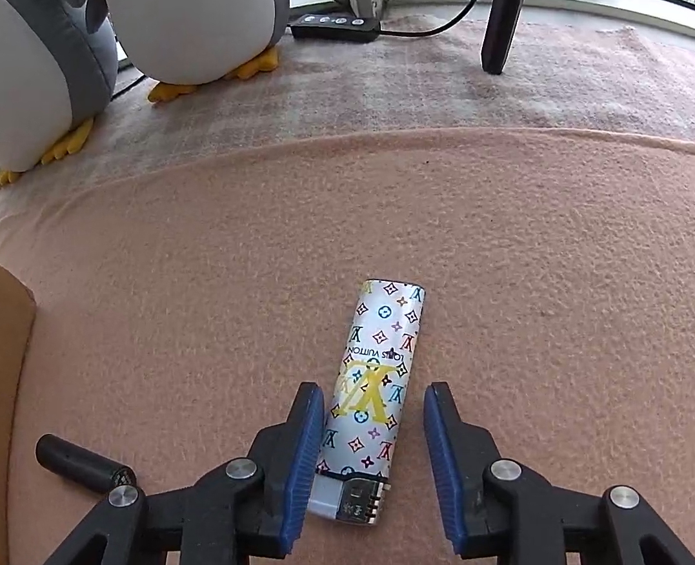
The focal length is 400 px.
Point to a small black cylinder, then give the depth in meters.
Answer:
(80, 463), 0.119 meters

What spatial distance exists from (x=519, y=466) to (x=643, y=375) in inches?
3.22

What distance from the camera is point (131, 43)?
21.4 cm

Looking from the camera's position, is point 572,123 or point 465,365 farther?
point 572,123

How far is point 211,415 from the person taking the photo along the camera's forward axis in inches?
5.36

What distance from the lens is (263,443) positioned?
88 mm

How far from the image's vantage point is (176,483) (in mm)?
125

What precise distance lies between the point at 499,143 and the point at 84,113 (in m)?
0.31

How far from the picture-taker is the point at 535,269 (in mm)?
141

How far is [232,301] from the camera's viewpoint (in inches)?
6.22

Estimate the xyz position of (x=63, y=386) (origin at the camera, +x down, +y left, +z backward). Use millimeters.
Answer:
(49, 140, -154)

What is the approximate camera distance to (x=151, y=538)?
62 mm

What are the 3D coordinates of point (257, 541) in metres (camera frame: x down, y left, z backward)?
(0.049, 0.018, -0.063)

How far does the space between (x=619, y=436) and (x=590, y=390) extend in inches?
0.80

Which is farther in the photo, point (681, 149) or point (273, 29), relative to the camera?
point (273, 29)

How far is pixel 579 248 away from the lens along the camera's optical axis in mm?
142

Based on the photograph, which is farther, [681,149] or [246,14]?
[246,14]

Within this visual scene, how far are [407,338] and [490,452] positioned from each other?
0.176 ft
